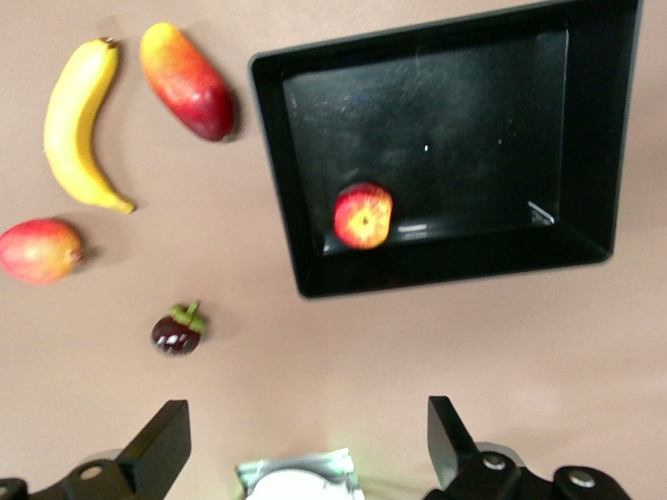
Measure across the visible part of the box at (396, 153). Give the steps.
Real size ≈ 32.0 cm
Opposite edges: (273, 169), (626, 125)
Size in pixels = √((626 − 273)² + (169 − 125)²) = 356 px
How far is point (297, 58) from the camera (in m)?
0.39
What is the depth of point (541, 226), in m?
0.49
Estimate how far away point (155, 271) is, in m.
0.54
